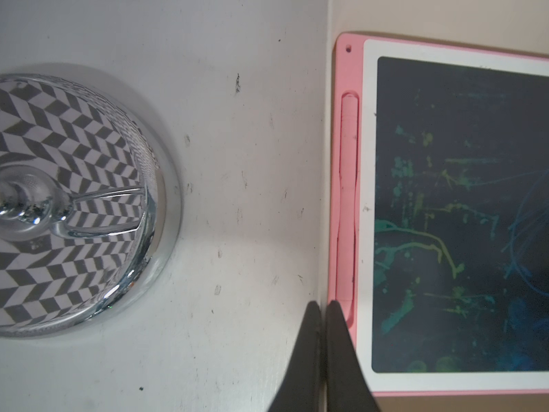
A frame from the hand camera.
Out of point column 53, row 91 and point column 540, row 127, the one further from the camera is point column 53, row 91.
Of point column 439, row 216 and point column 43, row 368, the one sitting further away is point column 43, row 368.
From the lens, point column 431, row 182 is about 12.1 centimeters away.
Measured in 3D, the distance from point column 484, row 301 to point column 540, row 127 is 10.3 centimeters.
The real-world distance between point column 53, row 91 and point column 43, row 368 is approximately 17.6 centimeters.
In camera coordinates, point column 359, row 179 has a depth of 12.6 centimeters.
